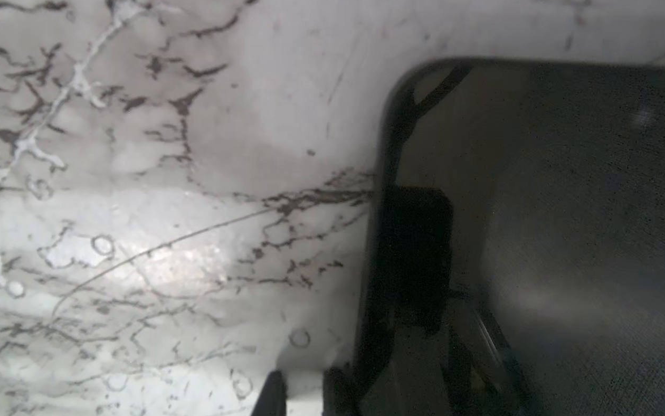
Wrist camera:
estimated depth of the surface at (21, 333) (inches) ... 3.6
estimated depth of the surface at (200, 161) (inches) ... 3.0
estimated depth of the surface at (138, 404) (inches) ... 4.0
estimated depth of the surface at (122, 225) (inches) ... 3.2
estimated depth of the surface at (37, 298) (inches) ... 3.4
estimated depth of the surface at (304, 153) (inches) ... 3.0
